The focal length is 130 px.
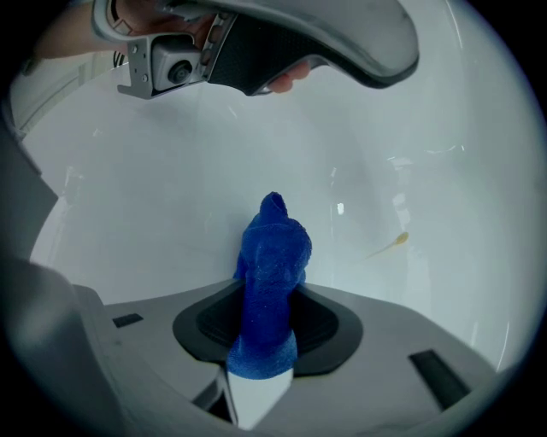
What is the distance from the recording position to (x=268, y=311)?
88 millimetres
